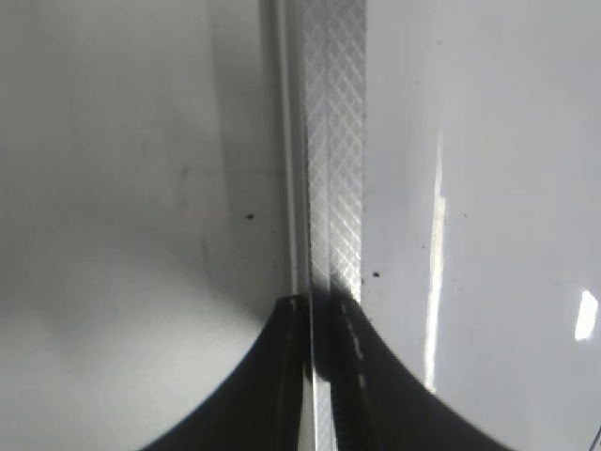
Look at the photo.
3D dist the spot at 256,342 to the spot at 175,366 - 3.8 cm
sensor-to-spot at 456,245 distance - 13.1 cm
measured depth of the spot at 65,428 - 11.5 cm
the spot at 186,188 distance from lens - 10.5 cm
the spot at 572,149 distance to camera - 13.2 cm
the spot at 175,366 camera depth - 11.9 cm
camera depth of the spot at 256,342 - 9.3 cm
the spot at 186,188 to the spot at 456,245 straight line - 7.7 cm
